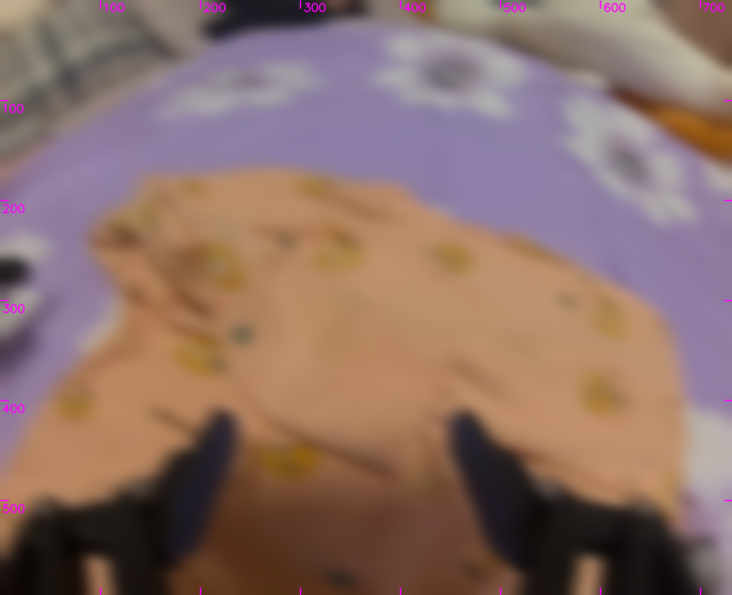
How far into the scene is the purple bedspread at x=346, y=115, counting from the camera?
Roughly 15.6 inches

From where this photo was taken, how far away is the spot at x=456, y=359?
Roughly 6.9 inches

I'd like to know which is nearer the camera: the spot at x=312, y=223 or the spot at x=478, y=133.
The spot at x=312, y=223

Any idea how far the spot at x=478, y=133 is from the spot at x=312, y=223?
Roughly 10.9 inches

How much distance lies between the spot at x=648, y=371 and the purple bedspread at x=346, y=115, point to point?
Roughly 15.4 inches

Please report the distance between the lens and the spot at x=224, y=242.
Roughly 7.3 inches

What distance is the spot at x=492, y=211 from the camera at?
Roughly 11.1 inches

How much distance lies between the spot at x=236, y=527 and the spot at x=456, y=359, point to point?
Roughly 5.0 inches

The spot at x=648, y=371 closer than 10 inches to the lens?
Yes

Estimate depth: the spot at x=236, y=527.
Roughly 4.6 inches

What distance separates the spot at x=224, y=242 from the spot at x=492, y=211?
Roughly 8.2 inches

